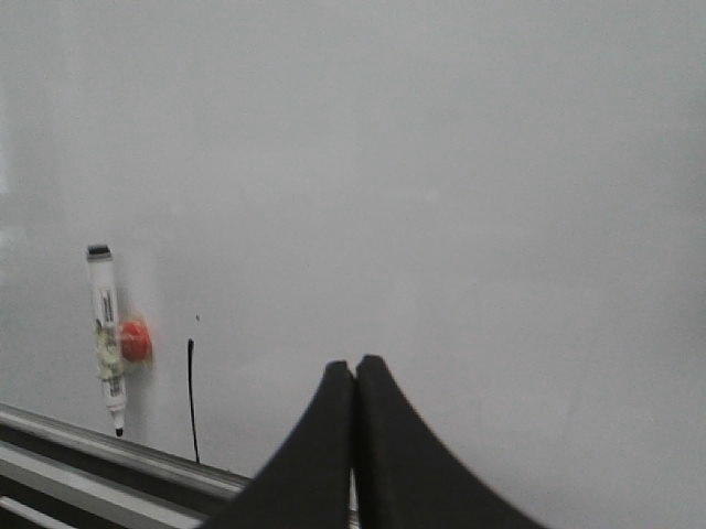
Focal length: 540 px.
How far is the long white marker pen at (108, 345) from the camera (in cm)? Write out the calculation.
Actual size: about 13.5 cm
Endpoints: (98, 244), (117, 435)
Size in the image = sqrt((117 - 98)^2 + (435 - 244)^2) = 192 px
Distance from the camera = focal length * actual size / size in the image = 540 * 13.5 / 192 = 38.0 cm
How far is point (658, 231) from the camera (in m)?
0.22
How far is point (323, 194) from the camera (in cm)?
29.0
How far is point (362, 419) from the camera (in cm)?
8.9
